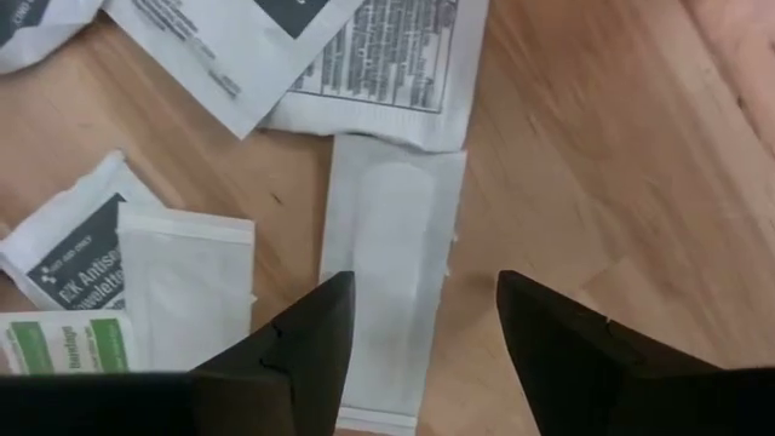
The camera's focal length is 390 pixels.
If a robot asked for the item further left, in the camera's view, chose wrongly, which did it take, the narrow white packet near (61, 256) or the plain white packet near (394, 191)?
the plain white packet
From the camera's perspective, is 'to the left of the plain white packet near (394, 191)' a wrong description of where the narrow white packet near (61, 256) is?
no
